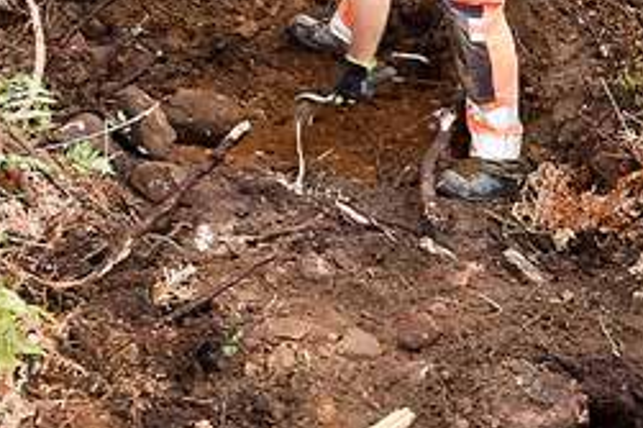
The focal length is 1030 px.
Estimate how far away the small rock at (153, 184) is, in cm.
389.1
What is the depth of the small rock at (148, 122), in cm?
424.2
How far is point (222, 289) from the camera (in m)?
3.334
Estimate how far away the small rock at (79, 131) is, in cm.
395.7
